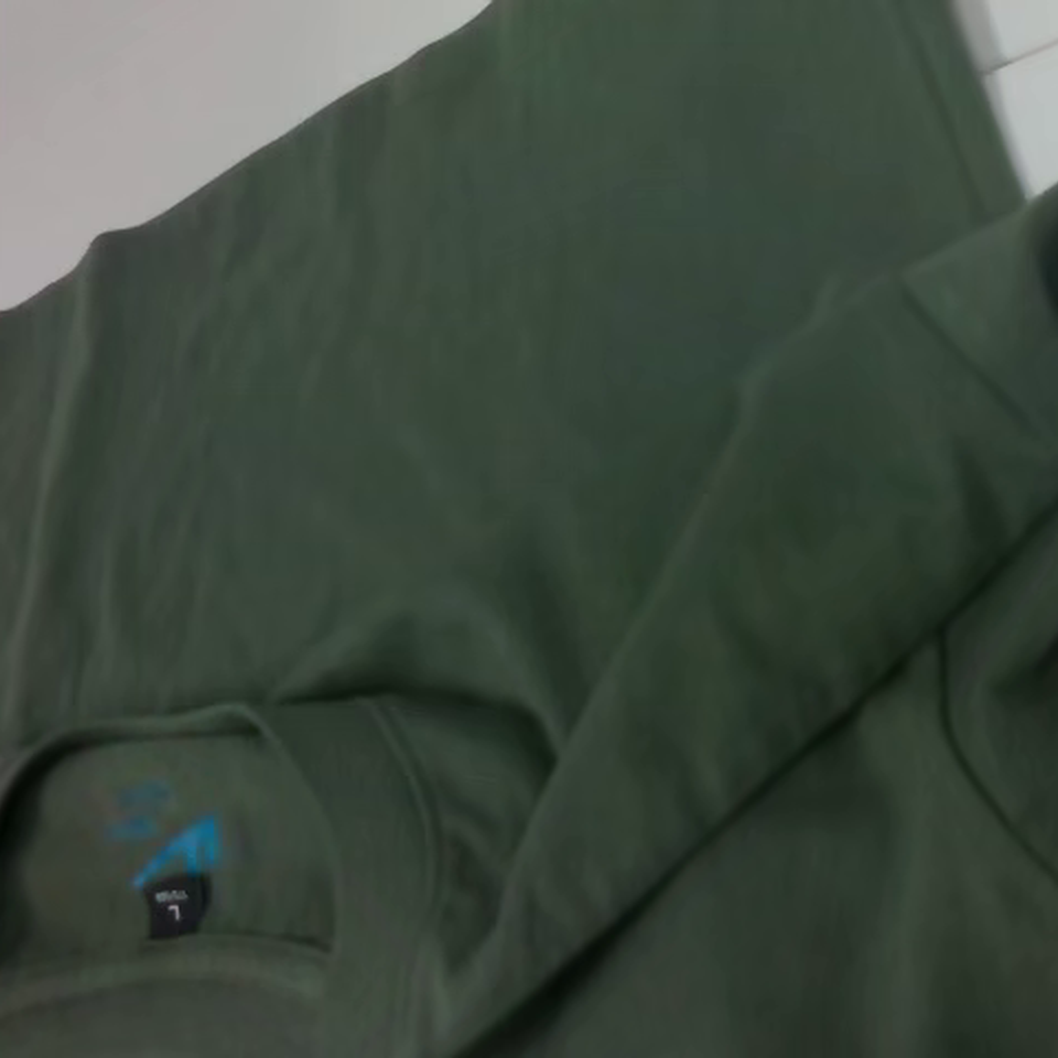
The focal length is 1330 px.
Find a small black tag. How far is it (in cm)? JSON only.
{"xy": [177, 904], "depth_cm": 31.9}
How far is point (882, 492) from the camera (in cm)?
25.2
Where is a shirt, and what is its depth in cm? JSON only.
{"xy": [966, 441], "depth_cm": 24.6}
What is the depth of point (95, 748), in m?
0.367
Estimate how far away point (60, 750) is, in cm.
37.2
